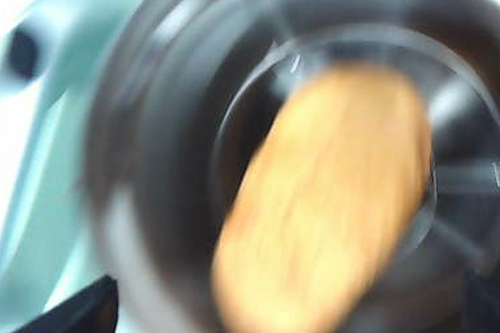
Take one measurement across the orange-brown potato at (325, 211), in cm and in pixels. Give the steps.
True size ~ 5.0 cm
Edges: (247, 170), (393, 248)
Size in pixels = sqrt((393 - 247)**2 + (248 - 170)**2) = 166 px
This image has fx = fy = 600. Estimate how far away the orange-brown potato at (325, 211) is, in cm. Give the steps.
Distance from the camera = focal length * true size / size in pixels = 600 * 5.0 / 166 = 18.1 cm
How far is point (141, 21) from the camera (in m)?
0.181
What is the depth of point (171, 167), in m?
0.198
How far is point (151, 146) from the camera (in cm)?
19.2
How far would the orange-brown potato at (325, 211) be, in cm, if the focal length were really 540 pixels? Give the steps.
Distance from the camera = focal length * true size / size in pixels = 540 * 5.0 / 166 = 16.3 cm
